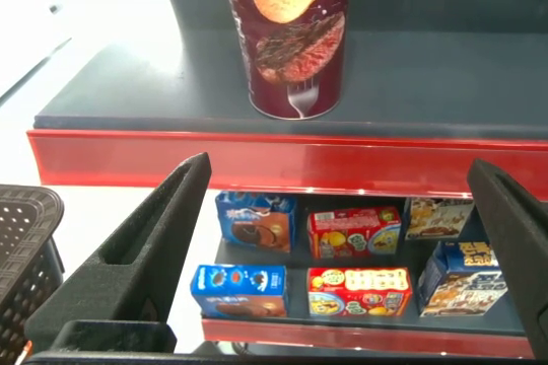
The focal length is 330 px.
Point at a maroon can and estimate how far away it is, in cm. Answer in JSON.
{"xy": [290, 29], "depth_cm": 17.2}
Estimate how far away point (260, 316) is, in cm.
47.5
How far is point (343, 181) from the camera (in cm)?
22.1
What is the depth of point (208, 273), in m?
0.458
